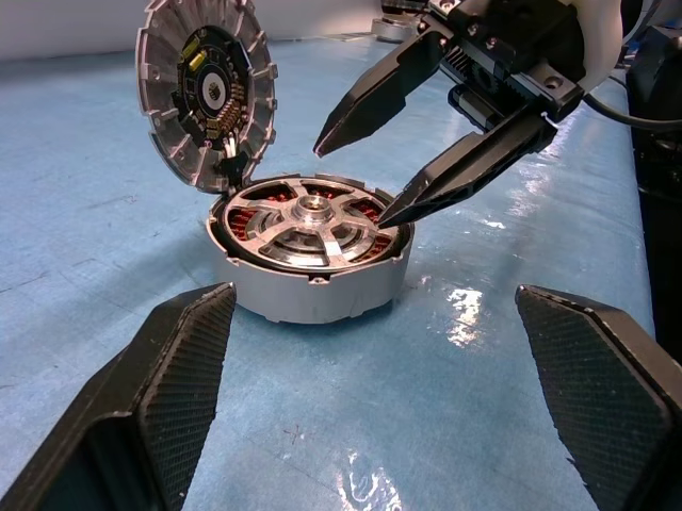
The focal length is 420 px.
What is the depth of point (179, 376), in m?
0.070
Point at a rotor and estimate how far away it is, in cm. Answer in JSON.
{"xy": [311, 223], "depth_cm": 19.0}
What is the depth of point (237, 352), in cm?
16.3
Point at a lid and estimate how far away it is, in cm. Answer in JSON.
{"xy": [208, 89], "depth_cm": 18.4}
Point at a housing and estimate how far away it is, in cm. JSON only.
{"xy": [321, 293], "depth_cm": 15.8}
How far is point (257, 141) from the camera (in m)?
0.218
